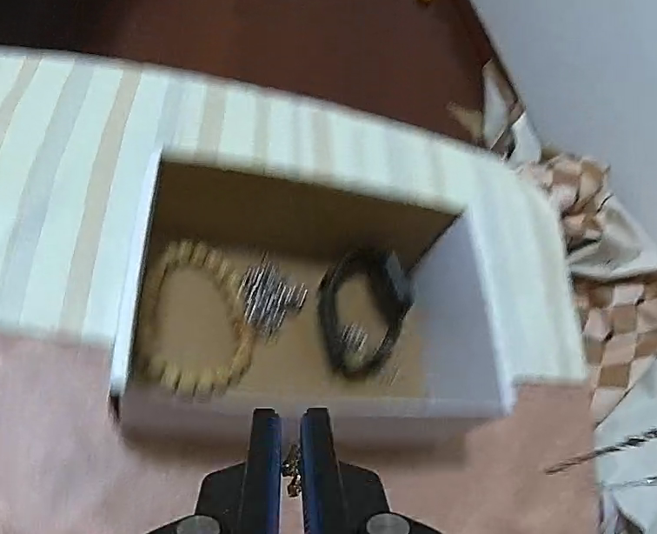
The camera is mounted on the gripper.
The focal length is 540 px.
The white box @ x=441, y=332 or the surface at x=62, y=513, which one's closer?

the surface at x=62, y=513

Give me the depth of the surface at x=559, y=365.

0.364 m

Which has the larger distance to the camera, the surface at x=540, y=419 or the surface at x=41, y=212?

the surface at x=540, y=419

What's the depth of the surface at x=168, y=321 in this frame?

0.277 m

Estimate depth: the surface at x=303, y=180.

0.273 m

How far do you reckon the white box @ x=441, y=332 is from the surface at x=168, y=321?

0.157 m

